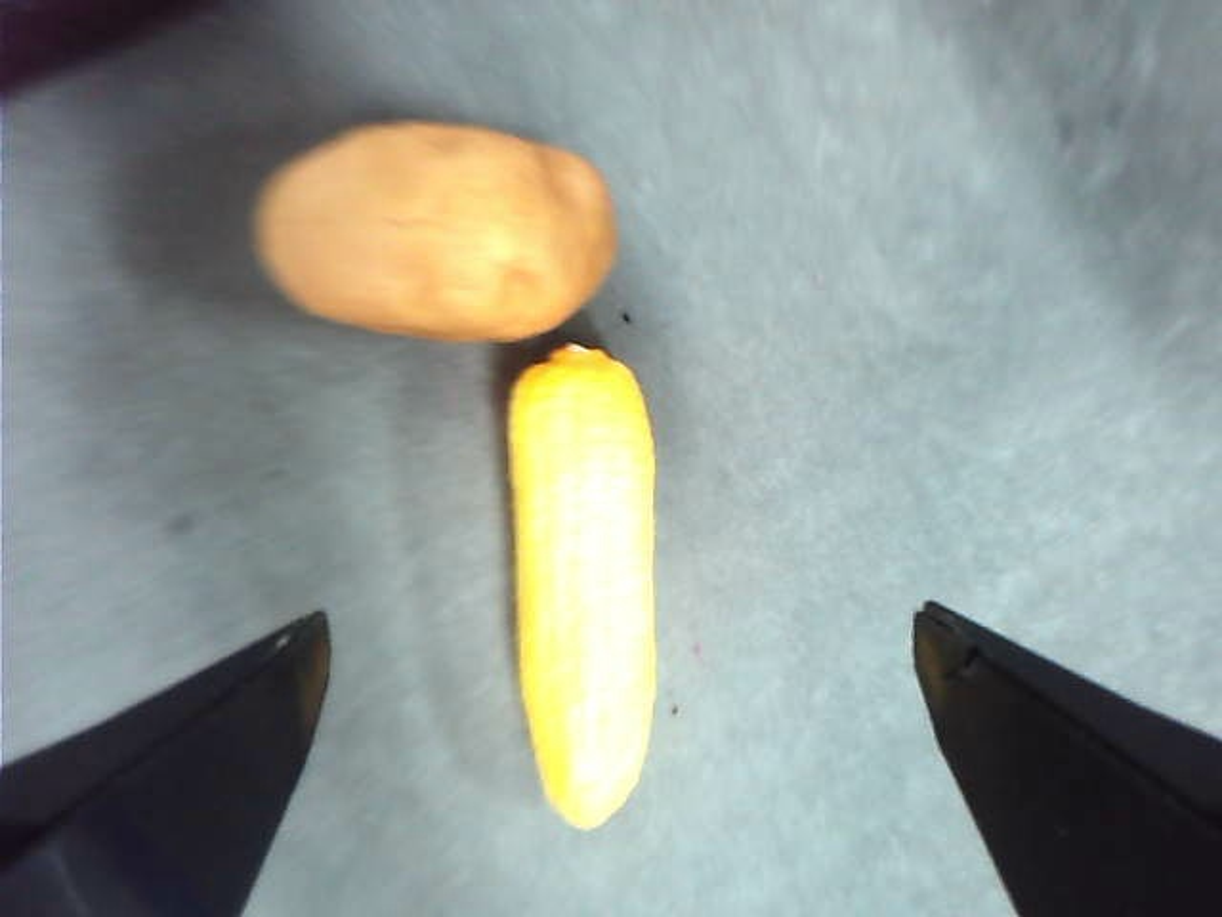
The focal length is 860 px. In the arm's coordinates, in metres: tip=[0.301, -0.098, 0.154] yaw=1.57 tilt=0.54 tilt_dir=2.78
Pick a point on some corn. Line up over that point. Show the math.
Corn: pixel (583, 575)
Spot straight below the gripper: (544, 613)
Offset right in the picture ≈ 0.010 m
Offset up in the picture ≈ 0.010 m
Picture right, in the arm's axes = (cos(yaw), sin(yaw)) = (cos(1.57), sin(1.57)) = (0.001, 1.000)
Picture up, in the arm's axes = (-sin(yaw), cos(yaw)) = (-1.000, 0.001)
Move = offset right · picture right + offset up · picture up = 0.010 · (0.001, 1.000) + 0.010 · (-1.000, 0.001) = (-0.010, 0.010) m
Goal = tip + move = (0.301, -0.098) + (-0.010, 0.010) = (0.291, -0.088) m
Length of the move = √((-0.010)² + 0.010²) = 0.014 m
Lined up before moving (within 0.02 m)? 0.014 < 0.02, so yes
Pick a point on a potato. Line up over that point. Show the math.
Potato: pixel (436, 230)
Spot straight below the gripper: (544, 613)
Offset right in the picture ≈ -0.031 m
Offset up in the picture ≈ 0.097 m
Picture right, in the arm's axes = (cos(yaw), sin(yaw)) = (cos(1.57), sin(1.57)) = (0.001, 1.000)
Picture up, in the arm's axes = (-sin(yaw), cos(yaw)) = (-1.000, 0.001)
Move = offset right · picture right + offset up · picture up = -0.031 · (0.001, 1.000) + 0.097 · (-1.000, 0.001) = (-0.097, -0.031) m
Goal = tip + move = (0.301, -0.098) + (-0.097, -0.031) = (0.204, -0.129) m
Length of the move = √((-0.097)² + (-0.031)²) = 0.102 m
Lined up before moving (within 0.02 m)? 0.102 ≥ 0.02, so no
